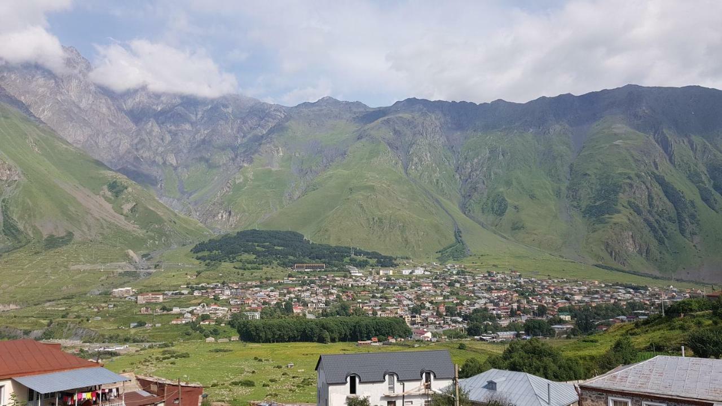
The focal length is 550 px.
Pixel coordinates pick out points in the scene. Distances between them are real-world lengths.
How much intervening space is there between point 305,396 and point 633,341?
43.3m

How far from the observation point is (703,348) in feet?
153

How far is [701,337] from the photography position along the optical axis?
47.6m

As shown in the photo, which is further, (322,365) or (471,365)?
(471,365)

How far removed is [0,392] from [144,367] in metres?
54.7

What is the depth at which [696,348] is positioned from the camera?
4762 cm

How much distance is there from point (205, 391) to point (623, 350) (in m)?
43.1

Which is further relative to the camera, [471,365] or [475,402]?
[471,365]

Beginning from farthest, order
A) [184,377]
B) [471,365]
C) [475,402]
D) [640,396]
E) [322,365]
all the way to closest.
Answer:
1. [184,377]
2. [471,365]
3. [322,365]
4. [475,402]
5. [640,396]

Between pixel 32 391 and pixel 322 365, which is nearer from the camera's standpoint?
pixel 32 391

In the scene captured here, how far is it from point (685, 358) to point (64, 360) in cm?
3221

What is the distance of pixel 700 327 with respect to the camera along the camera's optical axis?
64.4m

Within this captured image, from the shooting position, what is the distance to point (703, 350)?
46.7 metres

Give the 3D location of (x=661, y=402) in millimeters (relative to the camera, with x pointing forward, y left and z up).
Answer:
(24344, -13367, -8857)

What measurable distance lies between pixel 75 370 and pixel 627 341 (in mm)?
57562

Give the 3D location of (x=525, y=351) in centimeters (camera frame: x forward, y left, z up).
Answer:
(5512, -1654, -1495)

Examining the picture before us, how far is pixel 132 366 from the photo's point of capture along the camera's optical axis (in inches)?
3081

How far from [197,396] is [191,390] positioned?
0.81 metres

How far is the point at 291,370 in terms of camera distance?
7762 cm

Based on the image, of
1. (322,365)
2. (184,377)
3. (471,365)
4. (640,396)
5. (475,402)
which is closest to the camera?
(640,396)

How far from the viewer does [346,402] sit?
135ft

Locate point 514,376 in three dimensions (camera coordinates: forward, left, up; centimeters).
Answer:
(3812, -1065, -1211)

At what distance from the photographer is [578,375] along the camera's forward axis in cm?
5006
